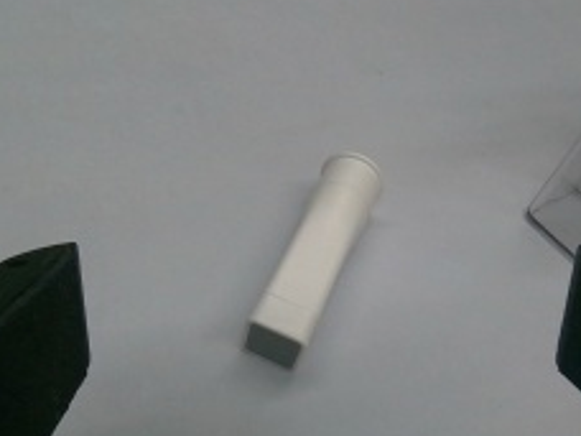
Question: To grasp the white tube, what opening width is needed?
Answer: Around 1.9 centimeters.

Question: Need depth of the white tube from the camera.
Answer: Around 17.5 centimeters.

